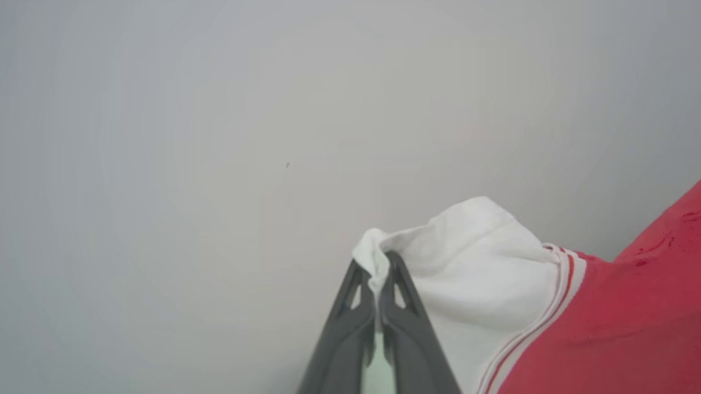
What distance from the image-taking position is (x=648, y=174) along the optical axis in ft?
1.778

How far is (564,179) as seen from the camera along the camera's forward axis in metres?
0.526

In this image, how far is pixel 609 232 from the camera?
23.11 inches

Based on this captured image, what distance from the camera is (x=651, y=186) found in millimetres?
555

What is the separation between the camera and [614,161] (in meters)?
0.526

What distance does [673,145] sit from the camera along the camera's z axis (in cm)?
53.3

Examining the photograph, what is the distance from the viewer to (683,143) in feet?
1.751

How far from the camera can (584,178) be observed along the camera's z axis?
52.9 centimetres
